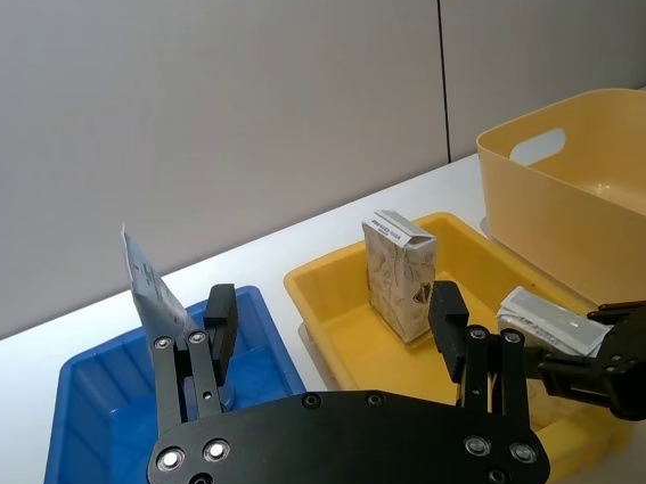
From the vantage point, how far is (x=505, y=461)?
109mm

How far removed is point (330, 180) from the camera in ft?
2.140

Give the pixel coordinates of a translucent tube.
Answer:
(149, 286)

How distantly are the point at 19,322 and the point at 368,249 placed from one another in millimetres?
430

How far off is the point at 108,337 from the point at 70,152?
20.8 cm

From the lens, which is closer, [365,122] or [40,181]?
[40,181]

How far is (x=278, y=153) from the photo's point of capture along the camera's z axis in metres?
0.592

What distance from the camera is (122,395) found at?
418mm

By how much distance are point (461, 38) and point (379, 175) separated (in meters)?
0.228

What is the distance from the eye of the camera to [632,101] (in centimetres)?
49.2

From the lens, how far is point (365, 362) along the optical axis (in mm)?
404

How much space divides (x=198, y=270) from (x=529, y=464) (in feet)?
1.716

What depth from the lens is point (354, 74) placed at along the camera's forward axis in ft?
1.950

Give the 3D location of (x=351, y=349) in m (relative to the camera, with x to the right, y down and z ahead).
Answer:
(0.027, 0.101, 0.421)

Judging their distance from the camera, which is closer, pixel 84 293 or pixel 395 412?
pixel 395 412

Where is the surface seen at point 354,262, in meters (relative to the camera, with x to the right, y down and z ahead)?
(0.031, 0.020, 0.441)

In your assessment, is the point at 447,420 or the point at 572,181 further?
the point at 572,181

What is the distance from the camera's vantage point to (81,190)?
19.41 inches
